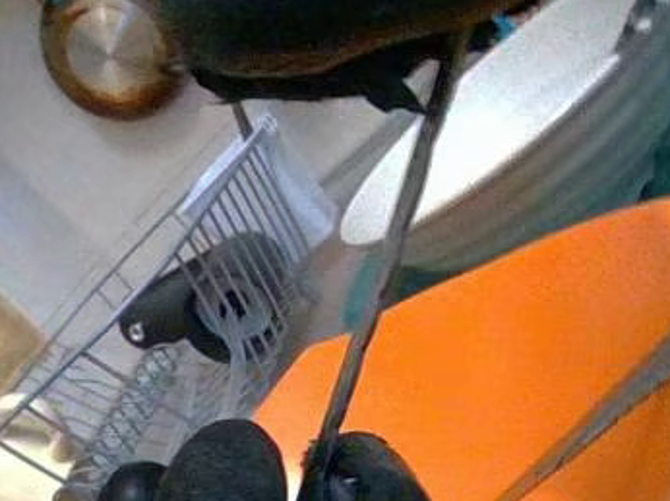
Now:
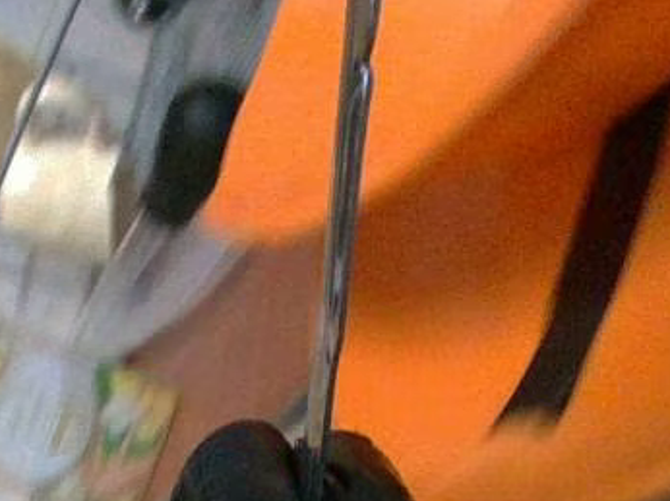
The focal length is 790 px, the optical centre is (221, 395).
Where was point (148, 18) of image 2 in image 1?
[140, 344]
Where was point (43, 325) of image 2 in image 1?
out of view
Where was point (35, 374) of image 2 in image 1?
out of view
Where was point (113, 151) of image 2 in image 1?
[66, 468]
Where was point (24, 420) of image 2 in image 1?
out of view
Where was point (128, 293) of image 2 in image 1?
out of view
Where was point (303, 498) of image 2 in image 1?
on the gripper
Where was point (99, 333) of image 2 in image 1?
out of view
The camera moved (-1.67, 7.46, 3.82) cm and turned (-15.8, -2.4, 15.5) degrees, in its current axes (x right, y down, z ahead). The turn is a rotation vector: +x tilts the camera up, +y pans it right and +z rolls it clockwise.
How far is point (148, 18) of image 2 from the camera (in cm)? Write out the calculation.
Match in image 1: (140, 344)
Lens distortion: small
Without the rotation = (140, 344) rotated by (15.8, 2.4, -15.5) degrees = (128, 140)
Disparity in y = 140 - 18 = 122 px
Pixels from centre = 140 - 395 = -255 px
Depth = (focal length * move down - pixels from centre * move ahead) / disparity = (790 * 7.46 - (-255) * 3.82) / 122 = (5893.4 - (-974.1)) / 122 = 6867.5 / 122 = 56.3 cm
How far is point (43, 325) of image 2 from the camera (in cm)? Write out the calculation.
Match in image 1: out of view, so can't triangulate
Depth by eye: about 55.8 cm
